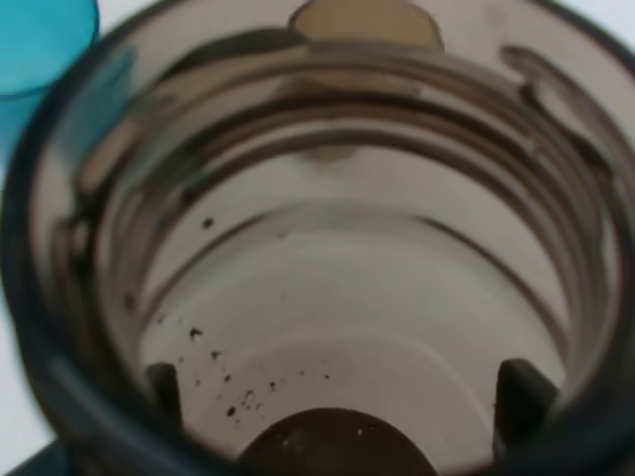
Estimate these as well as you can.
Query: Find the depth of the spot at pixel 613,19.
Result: Approximately 42.8 cm
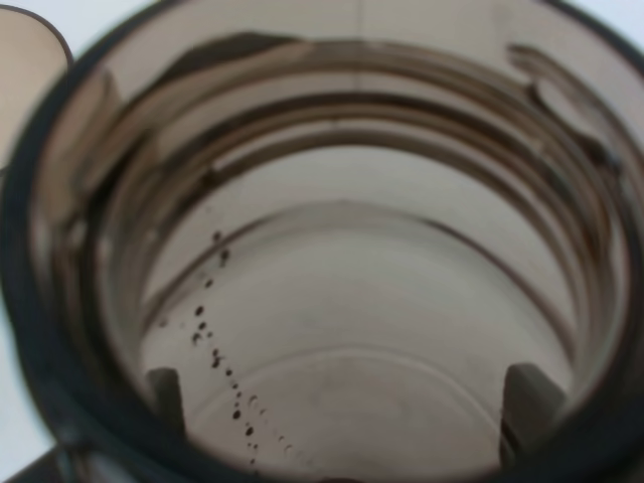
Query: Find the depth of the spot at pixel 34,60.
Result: Approximately 29.9 cm
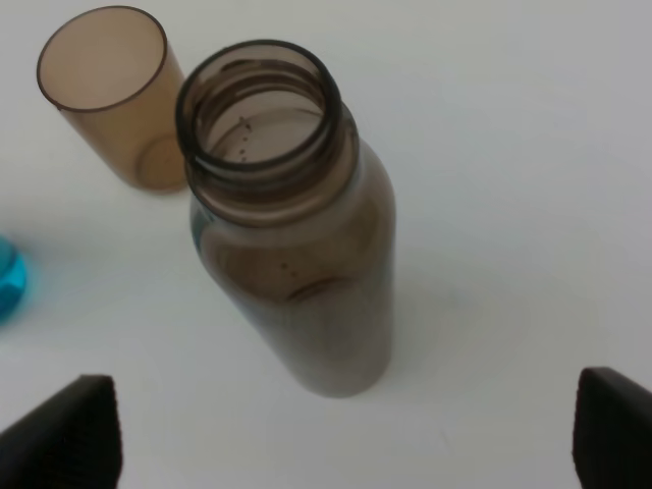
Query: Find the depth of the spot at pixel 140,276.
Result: Approximately 38.1 cm
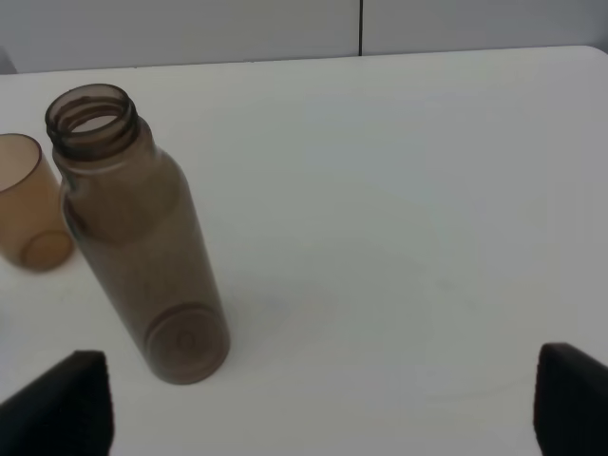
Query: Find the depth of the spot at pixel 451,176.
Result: Approximately 54.5 cm
